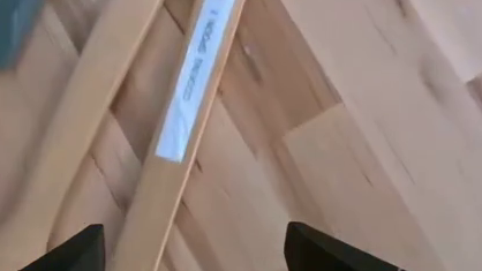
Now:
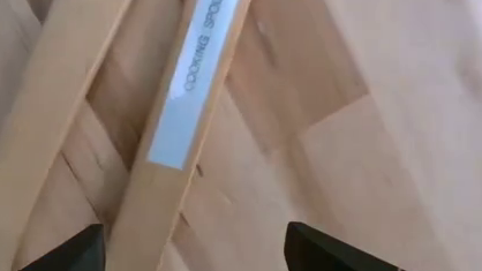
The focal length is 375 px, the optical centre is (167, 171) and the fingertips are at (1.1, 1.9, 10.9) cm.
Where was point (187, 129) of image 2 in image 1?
[186, 131]
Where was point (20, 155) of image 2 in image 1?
[59, 152]
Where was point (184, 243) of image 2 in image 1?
[185, 226]
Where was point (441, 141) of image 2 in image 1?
[412, 142]
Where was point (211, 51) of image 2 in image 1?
[204, 69]
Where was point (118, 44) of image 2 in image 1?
[136, 69]
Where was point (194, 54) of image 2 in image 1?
[191, 72]
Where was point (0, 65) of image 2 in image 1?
[50, 86]
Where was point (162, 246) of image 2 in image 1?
[166, 227]
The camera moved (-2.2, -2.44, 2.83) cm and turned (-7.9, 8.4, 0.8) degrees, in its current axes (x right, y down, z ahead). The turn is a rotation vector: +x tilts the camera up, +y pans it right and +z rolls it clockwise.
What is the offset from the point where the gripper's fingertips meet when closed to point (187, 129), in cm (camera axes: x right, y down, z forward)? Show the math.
In image 1: (186, 131)
Lens distortion: small
Without the rotation = (186, 131) rotated by (7.9, -8.4, -0.8) degrees = (130, 77)
Shift in x = 130 - 187 = -57 px
Pixels from centre = 130 - 167 = -37 px
Depth = (focal length * move right - pixels from centre * move ahead) / shift = (375 * (-2.2) - (-37) * 2.83) / (-57) = (-825 - (-104.71)) / (-57) = -720.29 / (-57) = 12.6 cm
Right of the camera = (x - centre x) * depth / focal length = (187 - 167) * 12.6 / 375 = 0.7 cm
Down from the camera = (y - centre y) * depth / focal length = (129 - 171) * 12.6 / 375 = -1.4 cm
Offset = (right, down, depth) - fingertips = (0.7, -1.4, 12.6) - (1.1, 1.9, 10.9) = (-0.4, -3.3, 1.7) cm
Is that point where the fingertips would close? no
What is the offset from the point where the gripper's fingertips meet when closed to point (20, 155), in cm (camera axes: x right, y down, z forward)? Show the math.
In image 1: (59, 152)
Lens distortion: small
Without the rotation = (59, 152) rotated by (7.9, -8.4, -0.8) degrees = (-7, 99)
Shift in y = 99 - 155 = -56 px
Pixels from centre = 99 - 171 = -72 px
Depth = (focal length * move down - pixels from centre * move ahead) / shift = (375 * (-2.44) - (-72) * 2.83) / (-56) = (-915 - (-203.76)) / (-56) = -711.24 / (-56) = 12.7 cm
Right of the camera = (x - centre x) * depth / focal length = (20 - 167) * 12.7 / 375 = -5.0 cm
Down from the camera = (y - centre y) * depth / focal length = (155 - 171) * 12.7 / 375 = -0.5 cm
Offset = (right, down, depth) - fingertips = (-5.0, -0.5, 12.7) - (1.1, 1.9, 10.9) = (-6.1, -2.4, 1.8) cm
Is that point where the fingertips would close? no
